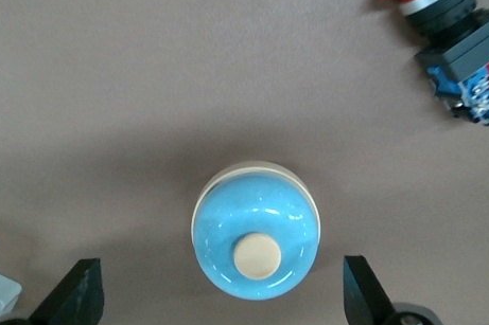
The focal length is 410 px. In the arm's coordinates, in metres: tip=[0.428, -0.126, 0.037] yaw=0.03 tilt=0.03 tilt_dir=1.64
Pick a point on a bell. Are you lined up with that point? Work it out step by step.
Bell: pixel (257, 242)
Where the gripper would land: (224, 251)
Error right in the image ≈ 0.015 m
Error up in the image ≈ 0.006 m
Image right, in the arm's axes = (cos(yaw), sin(yaw)) = (cos(0.03), sin(0.03)) = (1.000, 0.030)
Image up, in the arm's axes = (-sin(yaw), cos(yaw)) = (-0.030, 1.000)
Move = error right × image right + error up × image up = 0.015 × (1.000, 0.030) + 0.006 × (-0.030, 1.000) = (0.015, 0.006) m
New position = tip + move = (0.428, -0.126) + (0.015, 0.006) = (0.443, -0.120) m
Length of the move = √(0.015² + 0.006²) = 0.016 m
Lined up (within 0.02 m)? 0.016 < 0.02, so yes
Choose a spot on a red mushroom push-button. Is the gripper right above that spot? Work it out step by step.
Red mushroom push-button: pixel (449, 39)
Where the gripper would land: (224, 251)
Error right in the image ≈ 0.102 m
Error up in the image ≈ 0.091 m
Image right, in the arm's axes = (cos(yaw), sin(yaw)) = (cos(0.03), sin(0.03)) = (1.000, 0.030)
Image up, in the arm's axes = (-sin(yaw), cos(yaw)) = (-0.030, 1.000)
Move = error right × image right + error up × image up = 0.102 × (1.000, 0.030) + 0.091 × (-0.030, 1.000) = (0.099, 0.094) m
New position = tip + move = (0.428, -0.126) + (0.099, 0.094) = (0.527, -0.032) m
Length of the move = √(0.099² + 0.094²) = 0.137 m
Lined up (within 0.02 m)? 0.137 ≥ 0.02, so no
